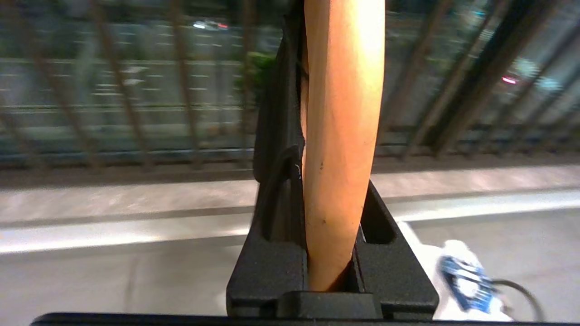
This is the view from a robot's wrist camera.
### Find which of the spot at (395,187) and the spot at (470,224) lies farther from the camera.
the spot at (470,224)

### The spot at (145,308) is how far from the camera? (Unit: centimetres)
91.0 cm

### Determine the distance from the spot at (145,308) to the spot at (66,147). (Unit: centimetres)
52.6 cm

### Of the spot at (64,207) and the spot at (131,64), which one is farther from the camera?
the spot at (64,207)

### Let me check the distance from the spot at (395,187) to the spot at (132,141). (Unit: centimetres)
80.6 cm

### Please tell me the depth of the spot at (66,147) as seen from the camera. (Unit: centimetres)
76.1 cm

### What's the camera's distance to the spot at (132,141)? (Unit: centimetres)
77.3 cm

